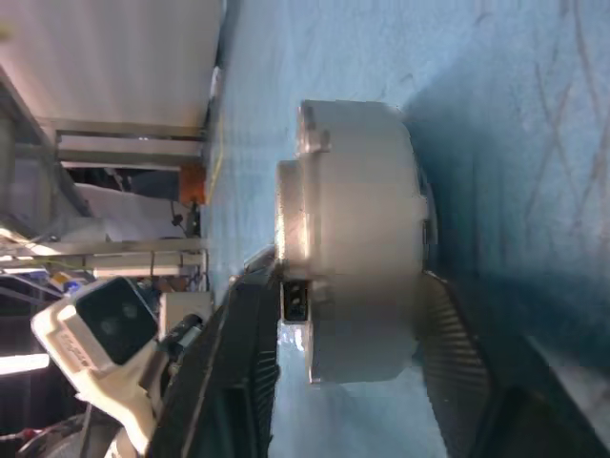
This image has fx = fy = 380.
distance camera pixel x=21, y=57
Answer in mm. 738 mm
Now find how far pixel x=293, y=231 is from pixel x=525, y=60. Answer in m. 0.068 m
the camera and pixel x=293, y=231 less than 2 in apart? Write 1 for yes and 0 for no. 0
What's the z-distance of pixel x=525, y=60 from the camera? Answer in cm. 8.8 cm
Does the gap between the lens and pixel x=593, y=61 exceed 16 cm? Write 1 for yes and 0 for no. 0
